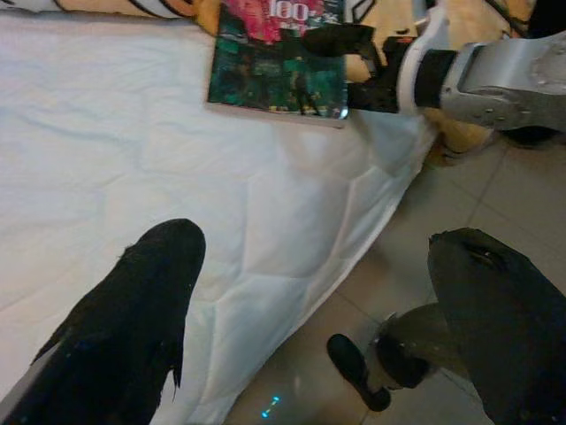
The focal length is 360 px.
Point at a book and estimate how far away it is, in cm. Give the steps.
Pixel: (263, 73)
Edges: (212, 63), (345, 63)
Span in the image = 345 - 212 = 133 px
Real span ≈ 13.6 cm
Distance = focal length * real span / span in the image = 360 * 13.6 / 133 = 36.8 cm
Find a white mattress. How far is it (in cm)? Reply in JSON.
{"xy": [115, 150], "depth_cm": 31.0}
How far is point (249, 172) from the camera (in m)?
0.329
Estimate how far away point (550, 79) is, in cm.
22.7
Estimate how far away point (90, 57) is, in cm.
35.0
